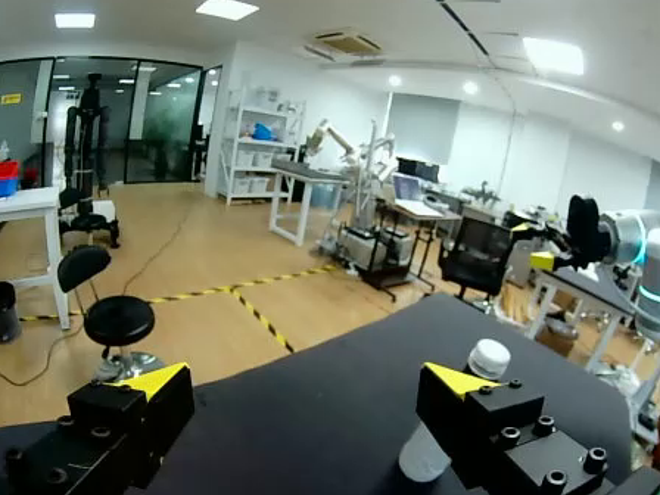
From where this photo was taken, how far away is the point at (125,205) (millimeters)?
approximately 3084mm
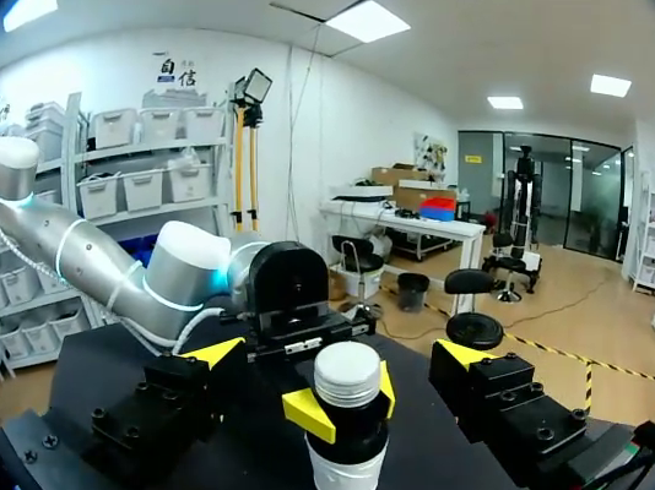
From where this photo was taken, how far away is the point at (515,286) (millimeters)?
approximately 2373mm
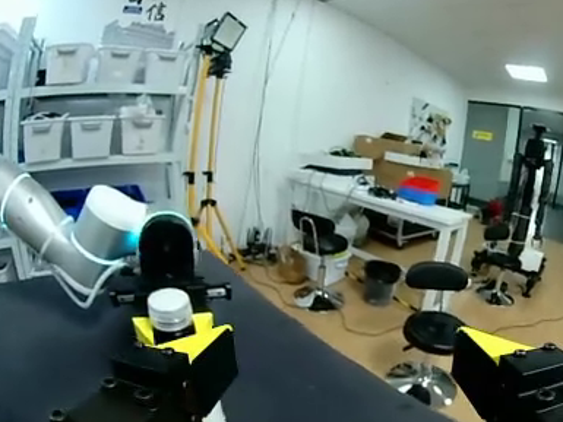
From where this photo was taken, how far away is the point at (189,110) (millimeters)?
approximately 1863mm
